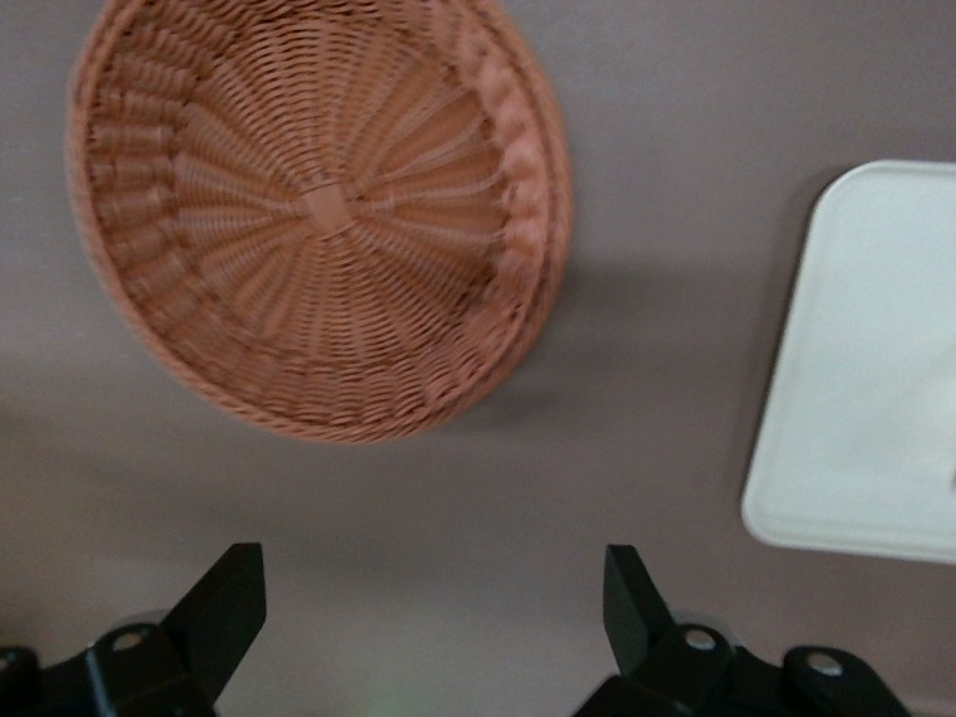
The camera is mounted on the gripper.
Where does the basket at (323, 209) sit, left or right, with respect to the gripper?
left
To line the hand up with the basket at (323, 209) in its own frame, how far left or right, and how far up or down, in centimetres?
left: 8.8 cm and up: 11.6 cm
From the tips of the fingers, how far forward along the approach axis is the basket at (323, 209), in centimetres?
23.1 cm
